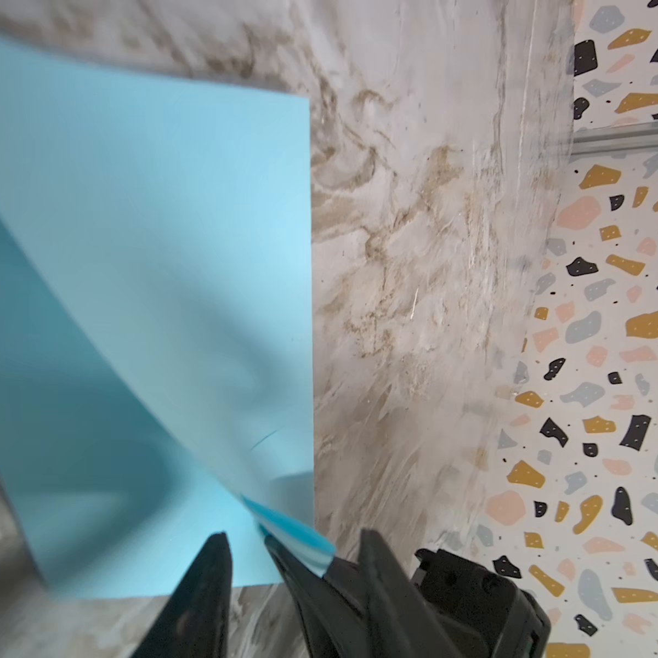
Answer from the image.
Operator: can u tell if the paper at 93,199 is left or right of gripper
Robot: Left
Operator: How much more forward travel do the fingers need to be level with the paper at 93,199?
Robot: Roughly 0.8 inches
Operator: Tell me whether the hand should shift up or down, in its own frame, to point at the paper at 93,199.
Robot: Up
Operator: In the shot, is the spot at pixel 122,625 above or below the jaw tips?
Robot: Below
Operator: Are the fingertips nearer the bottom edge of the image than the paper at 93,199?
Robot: Yes
